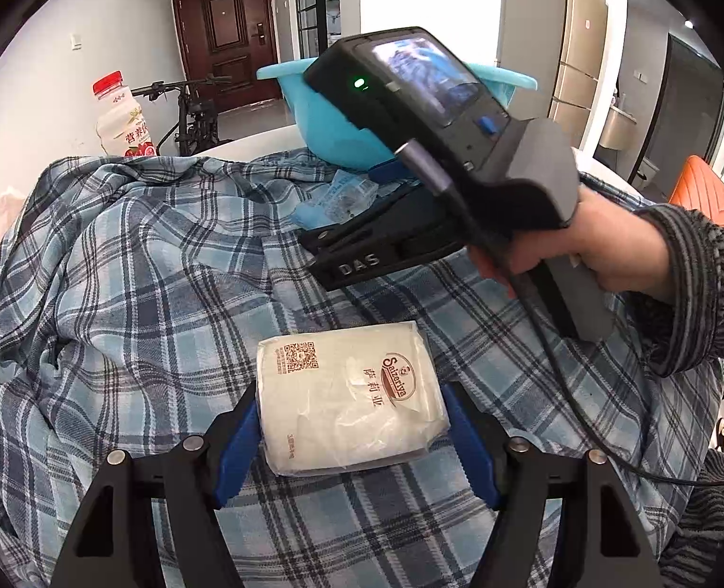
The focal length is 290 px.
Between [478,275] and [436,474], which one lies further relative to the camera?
[478,275]

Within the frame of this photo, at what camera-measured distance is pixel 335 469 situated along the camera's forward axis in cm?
9.0

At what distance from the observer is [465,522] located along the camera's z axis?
0.104 metres

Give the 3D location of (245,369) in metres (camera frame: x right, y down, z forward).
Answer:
(-0.064, 0.041, 0.147)

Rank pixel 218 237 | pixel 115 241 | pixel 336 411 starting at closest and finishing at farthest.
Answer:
pixel 336 411 → pixel 115 241 → pixel 218 237

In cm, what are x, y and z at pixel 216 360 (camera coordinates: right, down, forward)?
(-8.1, 3.7, 14.5)

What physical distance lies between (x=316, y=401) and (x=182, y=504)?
0.196ft

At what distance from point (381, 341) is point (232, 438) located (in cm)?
6.7

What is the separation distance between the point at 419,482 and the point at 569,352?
0.440 ft

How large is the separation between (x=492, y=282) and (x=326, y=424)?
0.532ft

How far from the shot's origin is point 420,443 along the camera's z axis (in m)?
0.095

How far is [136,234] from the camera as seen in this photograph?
0.150 m

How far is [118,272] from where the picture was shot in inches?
5.74

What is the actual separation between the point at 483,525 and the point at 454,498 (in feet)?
0.076

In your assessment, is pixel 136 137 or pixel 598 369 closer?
pixel 598 369

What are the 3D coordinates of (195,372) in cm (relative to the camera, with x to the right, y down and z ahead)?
(-9.1, 4.2, 13.7)

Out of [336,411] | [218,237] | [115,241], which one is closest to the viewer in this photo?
[336,411]

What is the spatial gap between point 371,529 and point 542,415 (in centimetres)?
11.4

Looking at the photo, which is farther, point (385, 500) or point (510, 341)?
point (510, 341)

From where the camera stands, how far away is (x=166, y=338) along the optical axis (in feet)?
0.470

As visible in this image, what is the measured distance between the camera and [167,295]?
5.96 inches

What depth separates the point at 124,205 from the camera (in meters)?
0.150

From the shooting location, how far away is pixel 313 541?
0.316 feet
